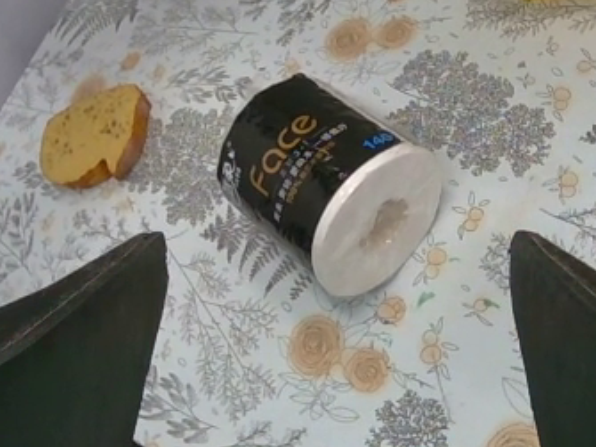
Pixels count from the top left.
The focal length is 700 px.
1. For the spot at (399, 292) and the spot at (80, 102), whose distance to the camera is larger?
spot at (80, 102)
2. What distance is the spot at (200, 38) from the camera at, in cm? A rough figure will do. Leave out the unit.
63
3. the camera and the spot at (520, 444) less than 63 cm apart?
Yes
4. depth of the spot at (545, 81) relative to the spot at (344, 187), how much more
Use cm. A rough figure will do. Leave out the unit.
7
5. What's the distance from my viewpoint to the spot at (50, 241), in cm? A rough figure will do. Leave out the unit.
63
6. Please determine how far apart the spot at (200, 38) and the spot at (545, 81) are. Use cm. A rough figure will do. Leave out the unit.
32
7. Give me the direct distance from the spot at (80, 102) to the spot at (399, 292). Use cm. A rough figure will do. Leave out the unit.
36
